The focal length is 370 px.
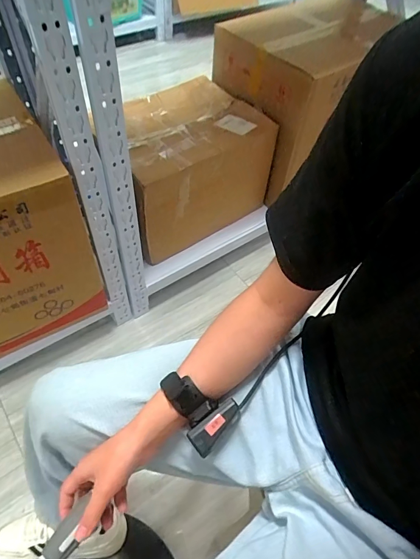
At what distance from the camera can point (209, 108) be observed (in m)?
1.125

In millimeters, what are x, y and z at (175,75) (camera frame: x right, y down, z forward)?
(-193, -1145, 2082)

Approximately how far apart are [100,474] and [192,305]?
2.676ft

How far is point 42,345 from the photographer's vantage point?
1.016 metres

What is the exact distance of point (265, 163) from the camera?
1149 mm

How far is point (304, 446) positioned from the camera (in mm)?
419

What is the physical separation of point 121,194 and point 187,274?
1.478ft

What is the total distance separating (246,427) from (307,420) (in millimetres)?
76

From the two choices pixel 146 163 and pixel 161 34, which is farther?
pixel 161 34

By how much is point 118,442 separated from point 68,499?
0.336ft

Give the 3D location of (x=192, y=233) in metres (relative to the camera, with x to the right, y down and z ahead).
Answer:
(-0.055, -0.148, 1.180)

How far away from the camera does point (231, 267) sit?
1321mm

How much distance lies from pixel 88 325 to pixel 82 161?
1.850 feet

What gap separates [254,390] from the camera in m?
0.479

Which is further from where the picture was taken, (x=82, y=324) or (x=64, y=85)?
(x=82, y=324)

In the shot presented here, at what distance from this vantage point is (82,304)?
0.972m

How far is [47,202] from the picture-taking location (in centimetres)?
68.1

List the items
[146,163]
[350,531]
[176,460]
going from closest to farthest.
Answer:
[350,531] < [176,460] < [146,163]

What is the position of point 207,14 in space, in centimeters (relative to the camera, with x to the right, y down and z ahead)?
(-1.2, -155.6, 217.5)

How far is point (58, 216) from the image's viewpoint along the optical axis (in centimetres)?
72.2

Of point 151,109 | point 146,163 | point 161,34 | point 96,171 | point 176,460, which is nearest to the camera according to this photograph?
point 176,460

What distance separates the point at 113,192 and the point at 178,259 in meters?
0.388

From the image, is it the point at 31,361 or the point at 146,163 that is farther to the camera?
the point at 31,361
